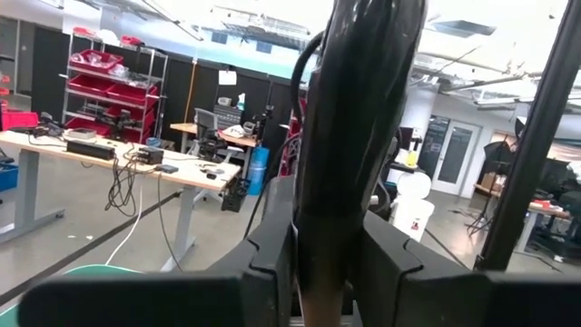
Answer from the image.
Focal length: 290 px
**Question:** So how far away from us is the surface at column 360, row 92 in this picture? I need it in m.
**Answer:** roughly 0.06 m

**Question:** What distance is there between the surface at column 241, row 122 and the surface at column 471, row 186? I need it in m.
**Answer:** roughly 4.17 m

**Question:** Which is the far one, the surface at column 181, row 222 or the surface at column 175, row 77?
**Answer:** the surface at column 175, row 77

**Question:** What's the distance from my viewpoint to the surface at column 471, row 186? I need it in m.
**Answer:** roughly 5.19 m

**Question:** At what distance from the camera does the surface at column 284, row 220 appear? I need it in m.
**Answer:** roughly 0.09 m

